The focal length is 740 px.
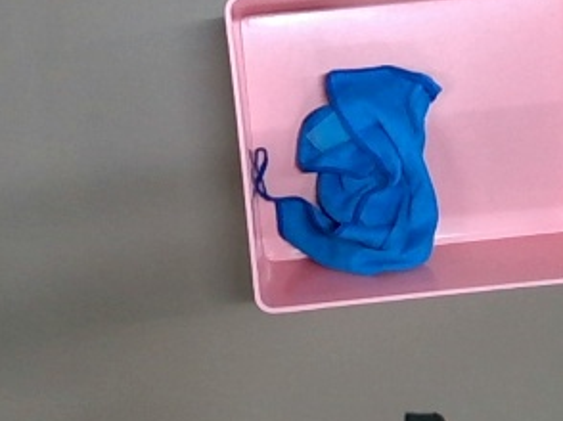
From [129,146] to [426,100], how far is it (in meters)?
0.26

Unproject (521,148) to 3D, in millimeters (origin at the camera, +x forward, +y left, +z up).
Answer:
(660, -210, 55)

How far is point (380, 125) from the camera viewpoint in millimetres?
615

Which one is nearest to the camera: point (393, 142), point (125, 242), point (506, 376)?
point (393, 142)

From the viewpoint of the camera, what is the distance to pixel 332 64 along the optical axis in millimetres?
636

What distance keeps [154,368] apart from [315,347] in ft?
0.49

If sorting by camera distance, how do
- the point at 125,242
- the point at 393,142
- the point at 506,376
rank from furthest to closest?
the point at 506,376 > the point at 125,242 > the point at 393,142

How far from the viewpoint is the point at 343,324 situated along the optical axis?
0.69 m

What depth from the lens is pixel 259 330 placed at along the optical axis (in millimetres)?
685

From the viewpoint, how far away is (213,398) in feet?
2.29

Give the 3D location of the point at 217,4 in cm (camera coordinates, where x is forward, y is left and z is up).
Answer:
(61.8, 5.5, 17.5)

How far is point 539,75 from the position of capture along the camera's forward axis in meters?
0.65

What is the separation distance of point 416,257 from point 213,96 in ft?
0.71

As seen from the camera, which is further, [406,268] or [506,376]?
[506,376]

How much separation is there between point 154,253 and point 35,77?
0.19m

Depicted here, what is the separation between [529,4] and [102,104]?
37.5cm

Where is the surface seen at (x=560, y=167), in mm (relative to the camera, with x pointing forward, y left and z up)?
(666, -244, 39)

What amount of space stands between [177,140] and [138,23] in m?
0.10

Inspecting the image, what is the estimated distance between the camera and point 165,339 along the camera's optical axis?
682mm

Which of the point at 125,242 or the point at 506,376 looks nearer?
the point at 125,242

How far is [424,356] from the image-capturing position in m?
0.70

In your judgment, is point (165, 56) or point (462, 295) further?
point (462, 295)

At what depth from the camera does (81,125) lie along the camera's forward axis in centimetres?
63.4
